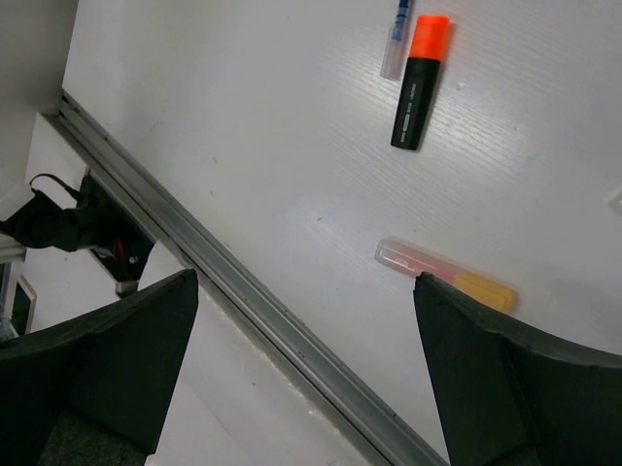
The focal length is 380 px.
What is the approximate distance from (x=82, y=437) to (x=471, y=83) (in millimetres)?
324

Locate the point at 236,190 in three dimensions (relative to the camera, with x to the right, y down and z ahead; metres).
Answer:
(-0.098, -0.047, 0.450)

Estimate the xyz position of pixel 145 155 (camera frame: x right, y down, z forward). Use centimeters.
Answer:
(-24.8, -10.6, 53.9)

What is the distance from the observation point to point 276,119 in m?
0.408

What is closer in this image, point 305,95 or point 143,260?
point 305,95

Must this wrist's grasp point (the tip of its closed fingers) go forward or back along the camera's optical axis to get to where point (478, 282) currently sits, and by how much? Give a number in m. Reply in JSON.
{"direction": "forward", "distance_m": 0.154}

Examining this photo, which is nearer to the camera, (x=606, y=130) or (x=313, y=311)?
(x=606, y=130)

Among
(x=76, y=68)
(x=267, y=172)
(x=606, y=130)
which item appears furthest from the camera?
(x=76, y=68)

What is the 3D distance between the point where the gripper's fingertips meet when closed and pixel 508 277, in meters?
0.218

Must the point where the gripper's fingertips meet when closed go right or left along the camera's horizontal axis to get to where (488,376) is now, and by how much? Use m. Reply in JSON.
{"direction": "right", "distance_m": 0.043}

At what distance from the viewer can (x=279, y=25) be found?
39.5cm

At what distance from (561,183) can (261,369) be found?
0.359 m

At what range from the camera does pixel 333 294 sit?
1.283 ft

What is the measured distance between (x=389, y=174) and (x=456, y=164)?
5.9cm

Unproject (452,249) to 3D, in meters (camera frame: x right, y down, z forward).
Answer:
(0.112, 0.017, 0.322)

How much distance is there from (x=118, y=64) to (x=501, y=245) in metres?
0.567

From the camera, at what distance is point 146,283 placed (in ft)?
1.818

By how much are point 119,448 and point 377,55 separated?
13.43 inches

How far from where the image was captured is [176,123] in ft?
1.628

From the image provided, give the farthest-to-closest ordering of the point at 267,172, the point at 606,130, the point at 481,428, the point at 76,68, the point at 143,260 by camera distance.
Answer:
the point at 76,68, the point at 143,260, the point at 267,172, the point at 606,130, the point at 481,428

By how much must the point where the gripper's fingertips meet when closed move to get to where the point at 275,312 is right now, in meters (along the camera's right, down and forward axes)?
(-0.045, 0.075, 0.290)

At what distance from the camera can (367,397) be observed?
1.265 feet

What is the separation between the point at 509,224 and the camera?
297 mm

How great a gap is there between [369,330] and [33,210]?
0.432 meters

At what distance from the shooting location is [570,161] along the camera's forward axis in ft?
0.889

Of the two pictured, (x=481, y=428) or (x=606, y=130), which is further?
(x=606, y=130)

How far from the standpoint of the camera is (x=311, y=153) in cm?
38.8
